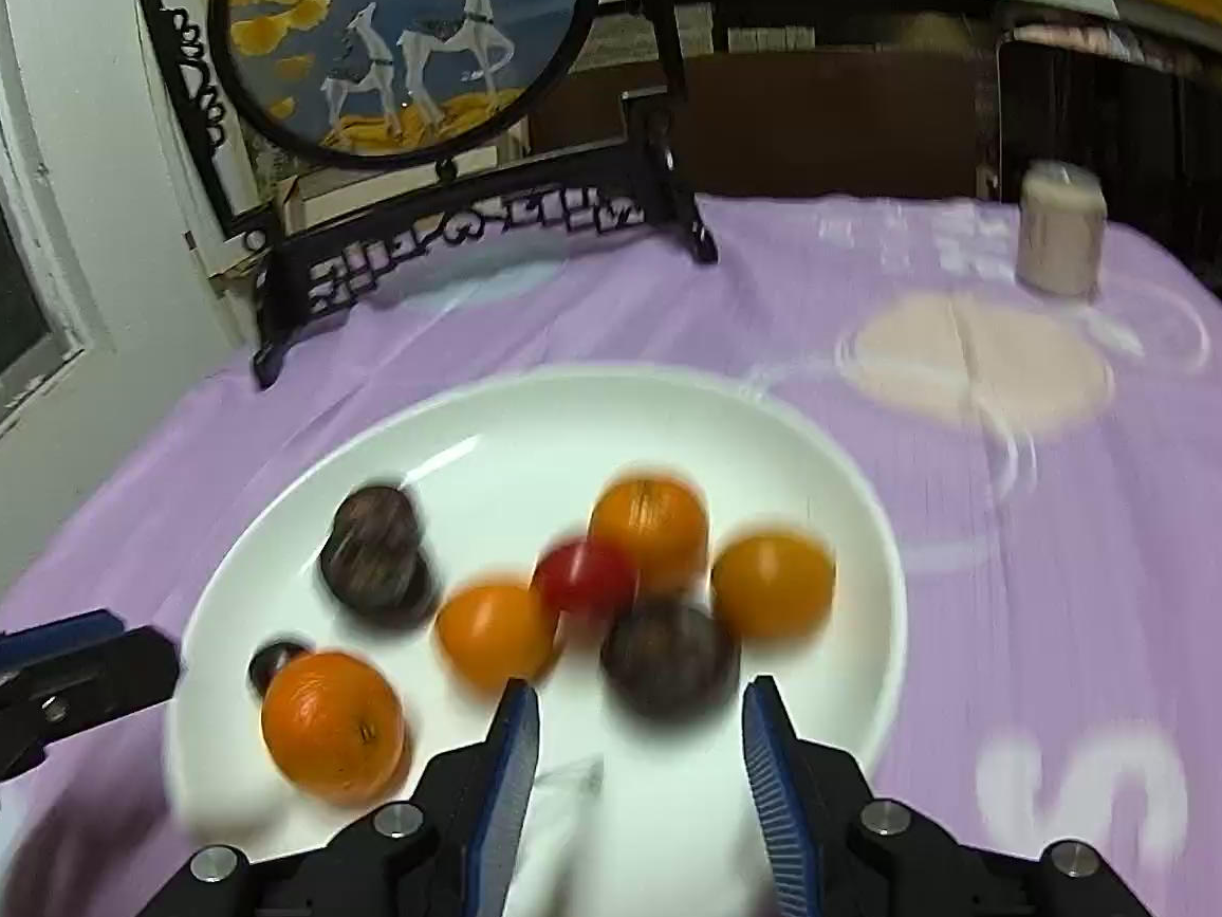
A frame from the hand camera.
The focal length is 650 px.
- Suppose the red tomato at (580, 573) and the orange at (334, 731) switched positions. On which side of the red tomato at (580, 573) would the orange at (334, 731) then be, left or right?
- Right.
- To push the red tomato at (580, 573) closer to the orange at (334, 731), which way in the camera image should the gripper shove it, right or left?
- Left.
